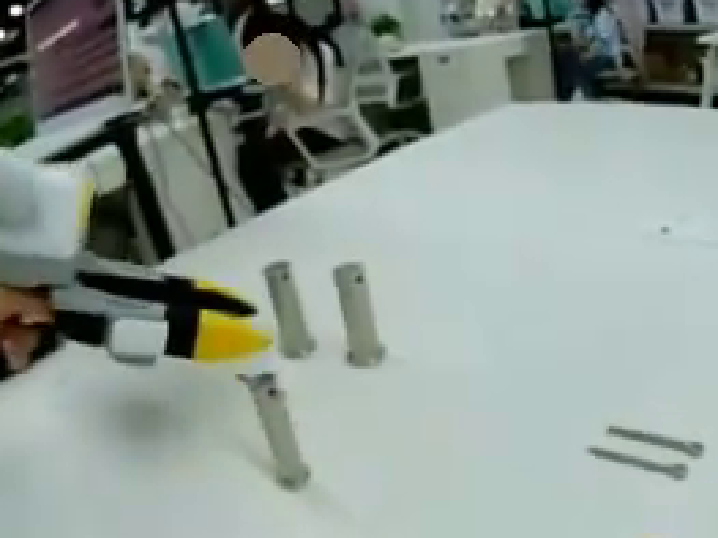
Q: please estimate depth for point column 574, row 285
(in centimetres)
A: 41.2 cm
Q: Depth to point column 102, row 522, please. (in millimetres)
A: 266 mm
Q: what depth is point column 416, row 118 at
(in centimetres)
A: 372.5 cm
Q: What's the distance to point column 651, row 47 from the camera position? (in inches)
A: 171.2 in
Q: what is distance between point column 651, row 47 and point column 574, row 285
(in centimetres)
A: 501.5 cm
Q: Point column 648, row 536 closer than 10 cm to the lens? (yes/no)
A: no
